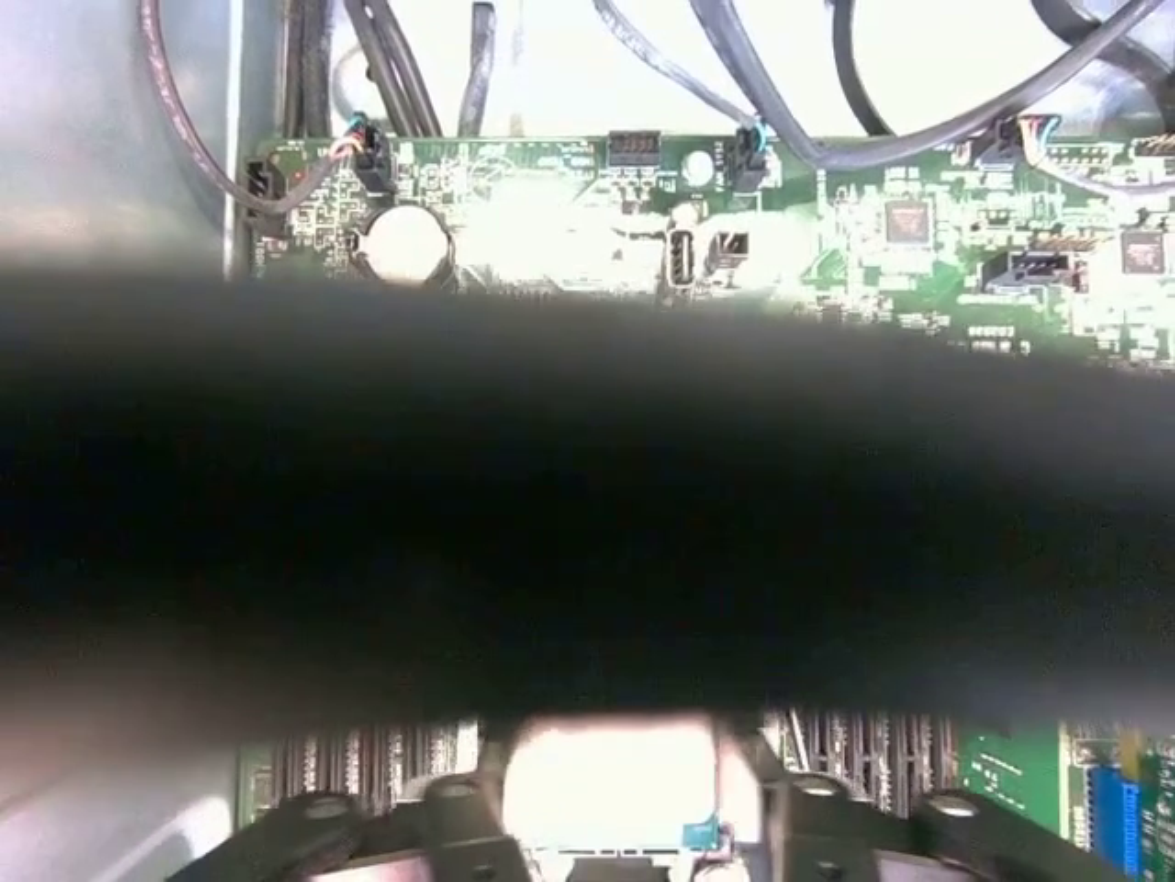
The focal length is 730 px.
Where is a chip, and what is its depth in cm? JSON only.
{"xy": [1144, 252], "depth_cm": 17.8}
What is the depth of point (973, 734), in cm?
15.9
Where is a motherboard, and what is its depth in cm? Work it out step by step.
Position in the image: (961, 248)
Edge pixels: (713, 304), (731, 134)
Span in the image = √((731 - 713)² + (304 - 134)²) = 171 px
Physical span ≈ 4.3 cm
Distance = focal length × physical span / span in the image = 730 × 4.3 / 171 = 18.4 cm
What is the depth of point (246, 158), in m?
0.177
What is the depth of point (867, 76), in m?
0.193
